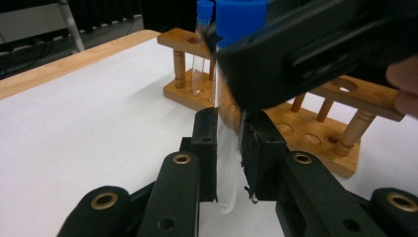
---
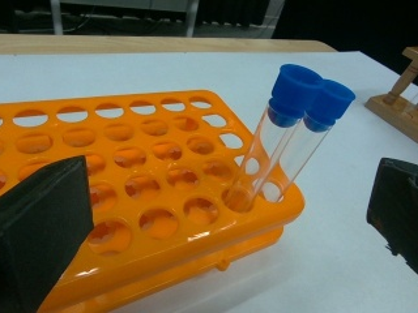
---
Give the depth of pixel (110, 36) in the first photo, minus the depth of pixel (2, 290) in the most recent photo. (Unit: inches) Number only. 72.8
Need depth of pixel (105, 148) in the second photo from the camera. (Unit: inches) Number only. 6.2
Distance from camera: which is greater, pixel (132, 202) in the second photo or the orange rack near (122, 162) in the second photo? orange rack near (122, 162) in the second photo
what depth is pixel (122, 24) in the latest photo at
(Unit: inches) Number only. 74.6
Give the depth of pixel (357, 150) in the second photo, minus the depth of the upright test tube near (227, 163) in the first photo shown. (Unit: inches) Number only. 8.7
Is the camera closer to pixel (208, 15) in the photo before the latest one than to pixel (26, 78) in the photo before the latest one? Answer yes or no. yes
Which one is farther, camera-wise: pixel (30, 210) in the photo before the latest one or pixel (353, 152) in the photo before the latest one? pixel (353, 152) in the photo before the latest one
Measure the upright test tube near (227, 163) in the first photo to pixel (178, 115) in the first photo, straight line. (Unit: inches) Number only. 7.5
